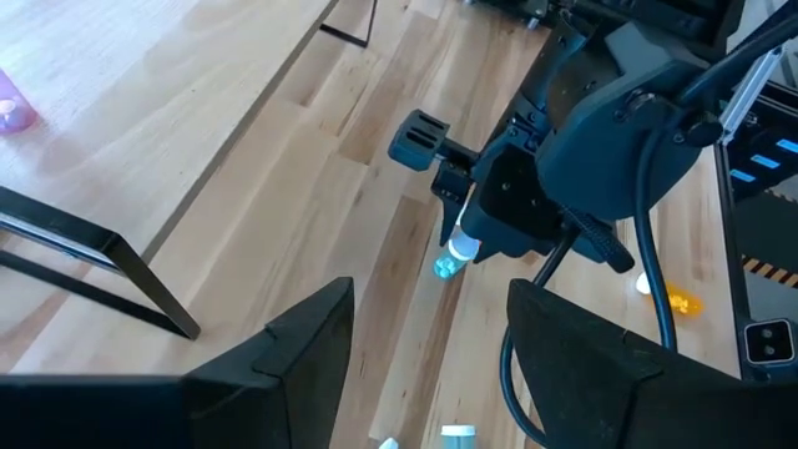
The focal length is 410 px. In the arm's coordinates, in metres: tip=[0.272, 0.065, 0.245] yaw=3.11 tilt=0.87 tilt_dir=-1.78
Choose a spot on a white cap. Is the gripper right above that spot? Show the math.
White cap: at (450, 430)
Spot straight below the gripper: (349, 400)
Error right in the image ≈ 0.087 m
Error up in the image ≈ -0.022 m
Image right, in the arm's axes = (cos(yaw), sin(yaw)) = (cos(3.11), sin(3.11)) = (-1.000, 0.032)
Image up, in the arm's axes = (-sin(yaw), cos(yaw)) = (-0.032, -1.000)
Move = error right × image right + error up × image up = 0.087 × (-1.000, 0.032) + (-0.022) × (-0.032, -1.000) = (-0.086, 0.025) m
Target = tip + move = (0.272, 0.065) + (-0.086, 0.025) = (0.186, 0.090) m
Length of the move = √((-0.086)² + 0.025²) = 0.090 m
Lined up (within 0.02 m)? 0.090 ≥ 0.02, so no
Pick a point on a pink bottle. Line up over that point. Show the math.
Pink bottle: at (23, 111)
Spot straight below the gripper: (349, 400)
Error right in the image ≈ -0.205 m
Error up in the image ≈ 0.127 m
Image right, in the arm's axes = (cos(yaw), sin(yaw)) = (cos(3.11), sin(3.11)) = (-1.000, 0.032)
Image up, in the arm's axes = (-sin(yaw), cos(yaw)) = (-0.032, -1.000)
Move = error right × image right + error up × image up = -0.205 × (-1.000, 0.032) + 0.127 × (-0.032, -1.000) = (0.201, -0.134) m
Target = tip + move = (0.272, 0.065) + (0.201, -0.134) = (0.473, -0.069) m
Length of the move = √(0.201² + (-0.134)²) = 0.242 m
Lined up already (within 0.02 m)? 0.242 ≥ 0.02, so no
